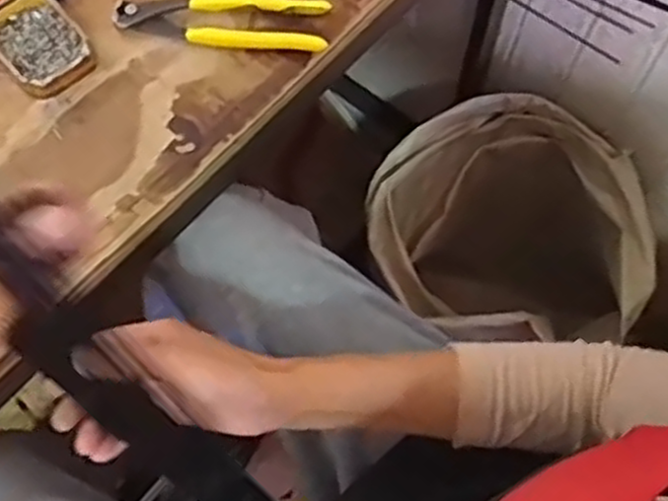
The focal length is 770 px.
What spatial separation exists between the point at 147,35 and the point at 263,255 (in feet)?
0.649

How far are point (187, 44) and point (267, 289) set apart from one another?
20.1 centimetres

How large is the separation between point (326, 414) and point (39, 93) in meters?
0.318

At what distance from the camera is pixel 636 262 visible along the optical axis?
2.801 ft

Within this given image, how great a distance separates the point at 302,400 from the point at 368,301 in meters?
0.143

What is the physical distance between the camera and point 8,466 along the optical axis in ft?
1.788

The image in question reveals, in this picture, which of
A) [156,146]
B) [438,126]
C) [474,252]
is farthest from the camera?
[474,252]

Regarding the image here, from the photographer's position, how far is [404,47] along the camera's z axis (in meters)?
1.120

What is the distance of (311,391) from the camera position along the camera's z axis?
48.5 cm

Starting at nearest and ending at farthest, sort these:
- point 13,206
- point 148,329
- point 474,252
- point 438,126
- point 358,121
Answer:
point 13,206, point 148,329, point 438,126, point 474,252, point 358,121

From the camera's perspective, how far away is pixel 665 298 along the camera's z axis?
41.94 inches

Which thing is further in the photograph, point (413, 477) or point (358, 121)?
point (358, 121)

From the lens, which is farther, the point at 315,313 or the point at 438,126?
the point at 438,126

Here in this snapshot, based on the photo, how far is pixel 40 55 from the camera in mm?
585

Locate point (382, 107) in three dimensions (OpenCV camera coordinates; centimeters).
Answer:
(7.8, -23.3, 125.1)

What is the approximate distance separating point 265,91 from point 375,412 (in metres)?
0.249

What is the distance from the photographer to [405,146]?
0.936 metres

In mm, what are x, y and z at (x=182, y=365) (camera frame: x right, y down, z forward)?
(-93, 70, 471)

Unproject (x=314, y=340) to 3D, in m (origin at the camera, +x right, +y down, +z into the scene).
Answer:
(-0.015, 0.069, 0.587)

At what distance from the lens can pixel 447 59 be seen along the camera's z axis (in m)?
1.082

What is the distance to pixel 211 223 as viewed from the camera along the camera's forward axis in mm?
583

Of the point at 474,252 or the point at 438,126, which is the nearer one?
the point at 438,126

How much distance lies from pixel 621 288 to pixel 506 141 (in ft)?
0.841
